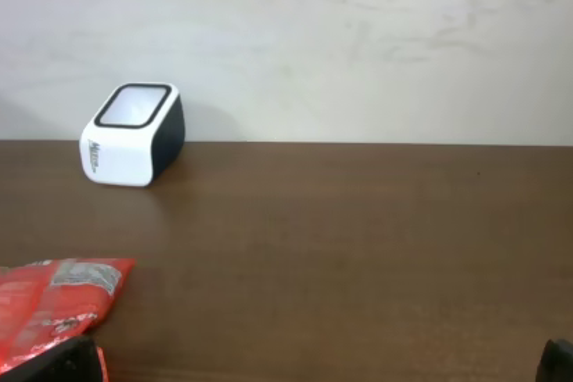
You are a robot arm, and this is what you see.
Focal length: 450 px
How far is the red packet in front of your fingers, counting only the direction they point? Roughly is fine.
about 169 mm
How far does the red packet sit to either side of the jaws? Roughly is fine.
182 mm to the left
